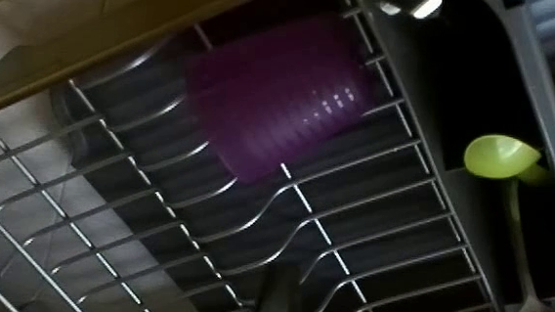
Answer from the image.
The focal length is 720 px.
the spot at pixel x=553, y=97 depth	12.3 inches.
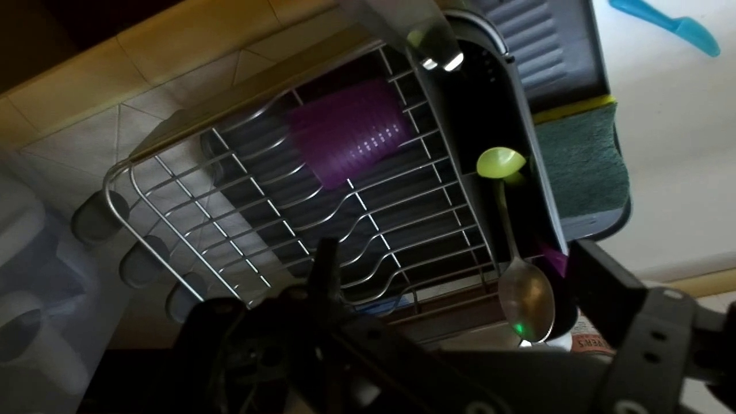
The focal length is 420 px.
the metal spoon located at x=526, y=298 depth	13.2 inches.
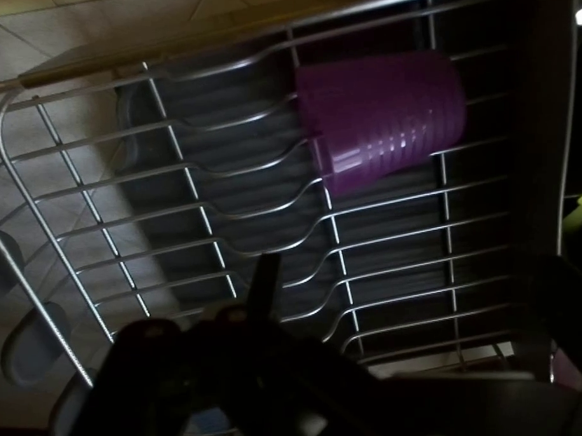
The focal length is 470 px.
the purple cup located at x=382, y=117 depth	9.5 inches.
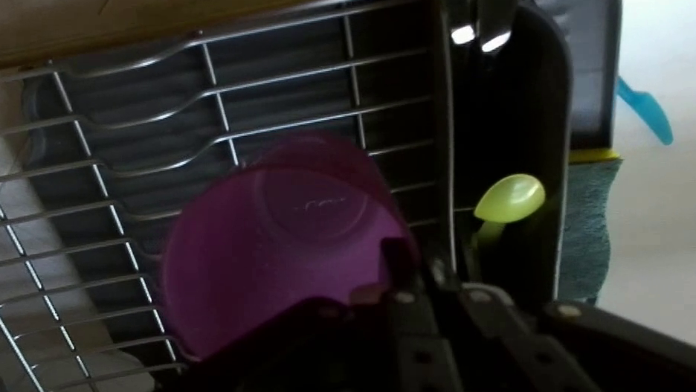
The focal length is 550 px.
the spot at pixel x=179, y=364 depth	16.9 inches.
